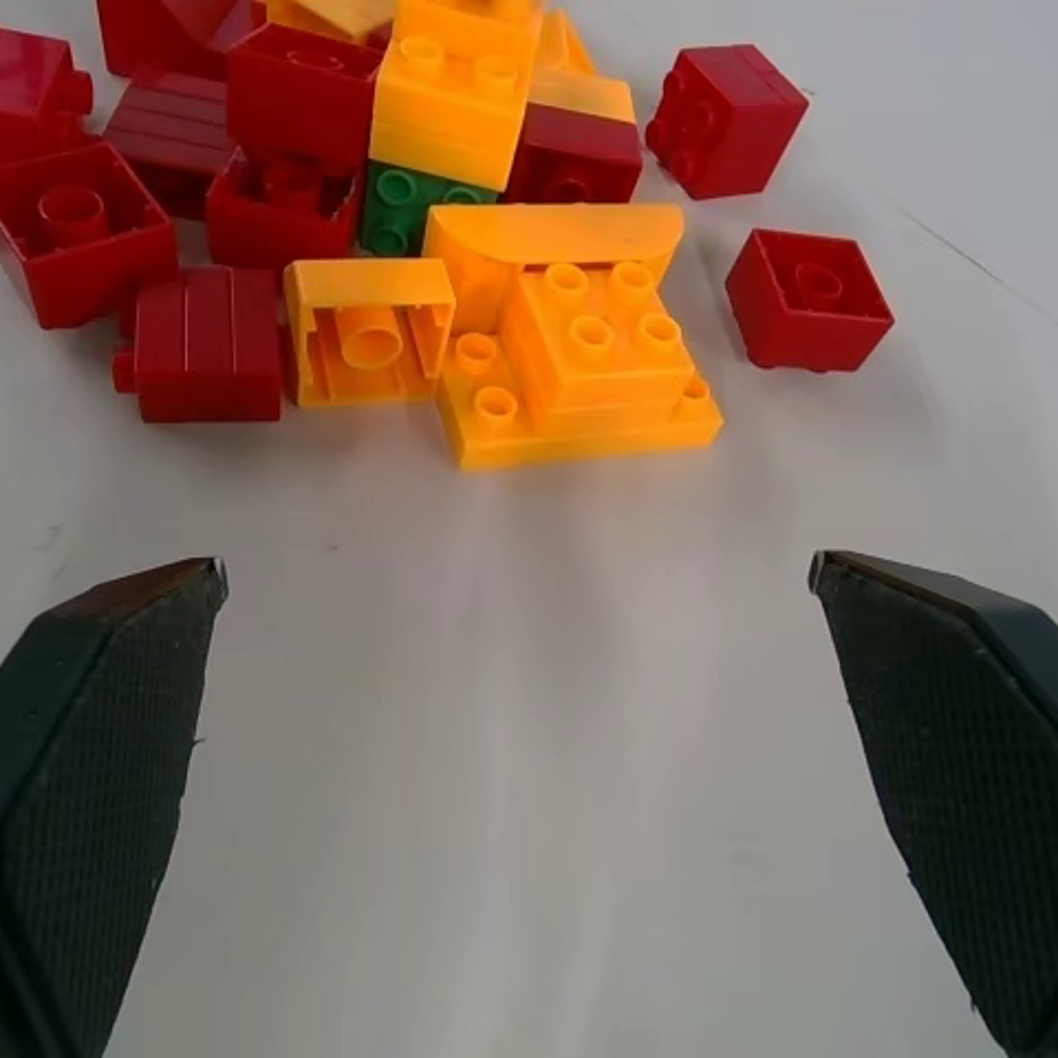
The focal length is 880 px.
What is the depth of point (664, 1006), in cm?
13.7
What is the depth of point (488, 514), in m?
0.185
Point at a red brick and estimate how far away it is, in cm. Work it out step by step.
Position in the image: (292, 214)
Opposite edges: (205, 203), (356, 221)
Span in pixels = √((356 − 205)² + (221 − 203)²) = 152 px
Real span ≈ 3.2 cm
Depth = focal length × real span ÷ span in pixels = 880 × 3.2 ÷ 152 = 18.5 cm
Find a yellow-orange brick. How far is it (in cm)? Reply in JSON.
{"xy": [457, 93], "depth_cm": 18.0}
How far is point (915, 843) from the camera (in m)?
0.082
